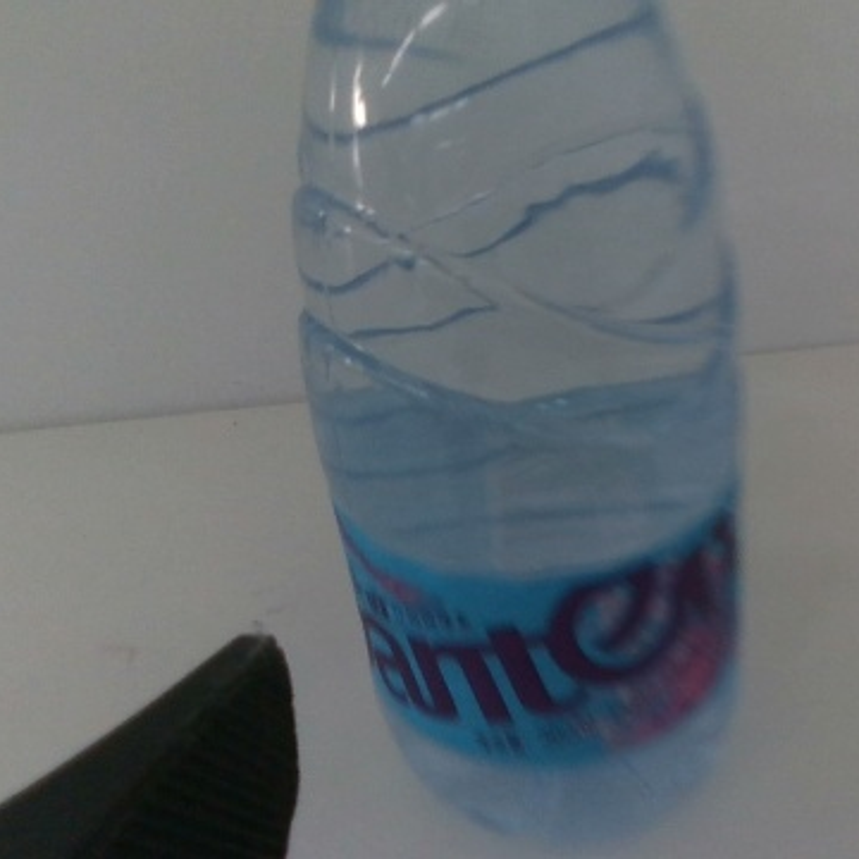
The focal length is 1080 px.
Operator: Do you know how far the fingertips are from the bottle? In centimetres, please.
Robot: 2.9 centimetres.
